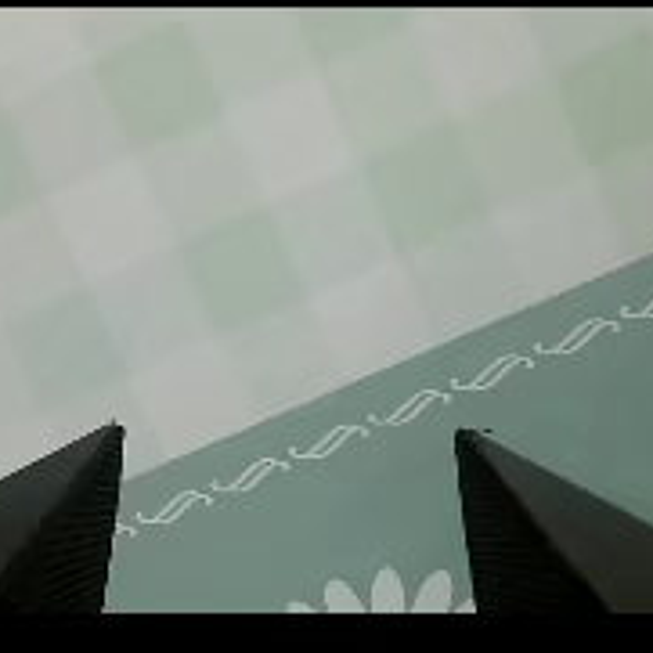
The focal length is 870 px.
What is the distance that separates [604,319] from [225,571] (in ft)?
0.599

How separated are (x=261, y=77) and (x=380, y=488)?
0.169 m

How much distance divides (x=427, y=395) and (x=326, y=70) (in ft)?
0.433

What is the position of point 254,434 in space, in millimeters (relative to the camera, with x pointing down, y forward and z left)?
(44, 349, 29)

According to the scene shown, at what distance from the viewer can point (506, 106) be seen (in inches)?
12.97

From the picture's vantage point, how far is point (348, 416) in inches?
13.65

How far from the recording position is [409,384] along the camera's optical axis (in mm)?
344

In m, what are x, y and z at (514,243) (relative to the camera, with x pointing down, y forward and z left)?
(-0.032, 0.336, -0.072)

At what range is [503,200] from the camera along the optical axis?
33.4cm

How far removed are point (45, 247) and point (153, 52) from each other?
0.287 feet

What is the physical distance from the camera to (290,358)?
0.344m

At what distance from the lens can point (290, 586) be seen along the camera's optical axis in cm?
35.6

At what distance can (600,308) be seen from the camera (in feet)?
1.109

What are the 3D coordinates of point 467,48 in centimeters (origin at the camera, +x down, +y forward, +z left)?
(-10.5, 32.7, -5.3)

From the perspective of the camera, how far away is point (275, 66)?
1.083ft

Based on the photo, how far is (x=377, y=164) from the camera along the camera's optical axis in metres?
0.334

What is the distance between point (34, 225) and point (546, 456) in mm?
223

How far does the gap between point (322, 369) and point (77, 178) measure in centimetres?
12.3
